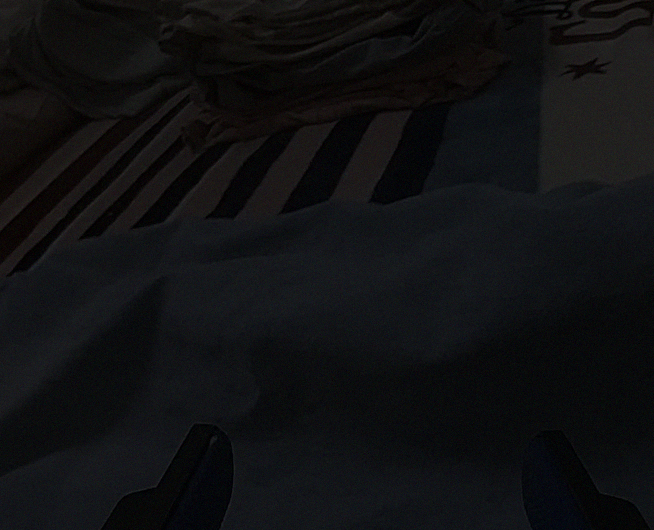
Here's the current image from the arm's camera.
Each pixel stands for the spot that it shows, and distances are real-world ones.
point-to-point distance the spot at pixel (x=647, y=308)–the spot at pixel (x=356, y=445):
9 cm
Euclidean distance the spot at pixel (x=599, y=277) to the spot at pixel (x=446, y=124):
28 cm
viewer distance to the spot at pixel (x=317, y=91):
49 cm
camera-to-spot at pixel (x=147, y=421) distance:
22 cm
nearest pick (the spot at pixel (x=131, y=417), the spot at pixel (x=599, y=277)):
the spot at pixel (x=599, y=277)
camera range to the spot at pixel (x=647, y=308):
13 cm
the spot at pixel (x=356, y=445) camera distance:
18 cm
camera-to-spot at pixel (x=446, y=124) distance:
40 cm
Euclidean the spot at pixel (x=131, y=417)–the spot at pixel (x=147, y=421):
1 cm
